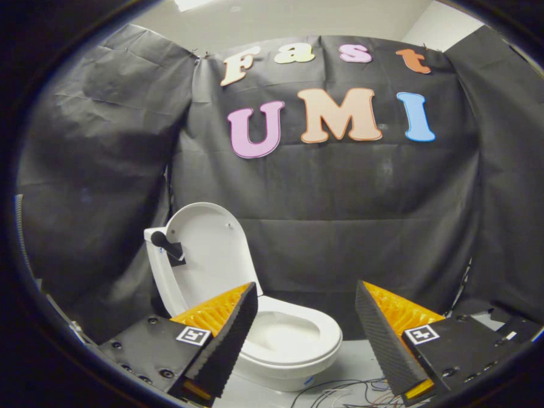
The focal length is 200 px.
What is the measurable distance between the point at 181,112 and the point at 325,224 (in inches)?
41.56

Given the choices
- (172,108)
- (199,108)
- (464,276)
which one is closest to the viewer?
(464,276)

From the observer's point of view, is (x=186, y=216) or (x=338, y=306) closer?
(x=186, y=216)

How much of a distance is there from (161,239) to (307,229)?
0.578 meters

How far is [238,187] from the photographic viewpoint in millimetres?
950

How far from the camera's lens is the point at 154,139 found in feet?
2.738

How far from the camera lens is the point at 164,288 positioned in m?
0.463

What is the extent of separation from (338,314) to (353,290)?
0.529 feet

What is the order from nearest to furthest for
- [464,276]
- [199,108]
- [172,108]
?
[464,276] < [172,108] < [199,108]

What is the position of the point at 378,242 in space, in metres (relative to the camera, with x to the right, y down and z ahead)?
(0.430, 0.183, 0.712)

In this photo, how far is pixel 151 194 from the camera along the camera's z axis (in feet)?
2.878

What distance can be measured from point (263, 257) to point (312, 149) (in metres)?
0.590

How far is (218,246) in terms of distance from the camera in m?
0.669

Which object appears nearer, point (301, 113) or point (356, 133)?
point (356, 133)

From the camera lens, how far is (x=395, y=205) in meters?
0.685

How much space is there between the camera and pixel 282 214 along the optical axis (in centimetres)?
87.2

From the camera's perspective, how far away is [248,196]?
935 millimetres

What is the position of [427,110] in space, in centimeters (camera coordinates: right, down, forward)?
(65.6, -50.0, 58.4)

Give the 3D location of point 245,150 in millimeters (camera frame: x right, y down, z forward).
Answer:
(-133, -292, 923)

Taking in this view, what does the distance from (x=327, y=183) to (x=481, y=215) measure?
762 millimetres

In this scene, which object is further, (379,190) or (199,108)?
(199,108)

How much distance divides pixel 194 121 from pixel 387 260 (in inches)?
50.30

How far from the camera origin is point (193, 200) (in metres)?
0.993
